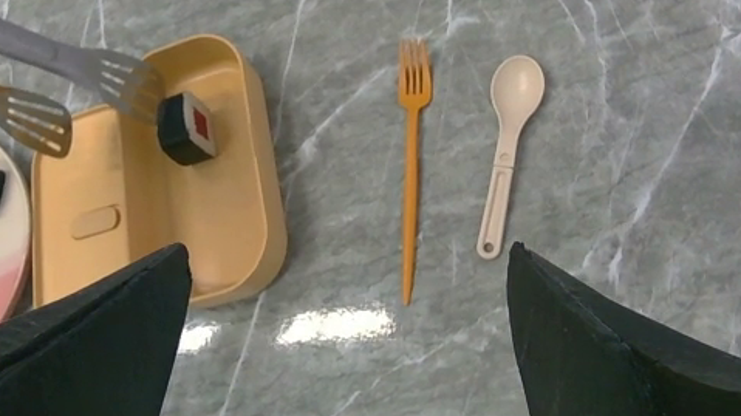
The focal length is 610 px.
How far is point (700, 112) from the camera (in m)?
0.37
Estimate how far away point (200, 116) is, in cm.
43.1
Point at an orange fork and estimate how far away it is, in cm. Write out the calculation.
Location: (413, 61)
Endpoints: (414, 40), (414, 274)
Size in pixels = 274 - 40 = 234 px
Real size ≈ 16.3 cm
Depth = focal length · real size / size in pixels = 610 · 16.3 / 234 = 42.5 cm
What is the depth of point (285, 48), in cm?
46.4
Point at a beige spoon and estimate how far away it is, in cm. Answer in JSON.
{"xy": [517, 81], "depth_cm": 39.5}
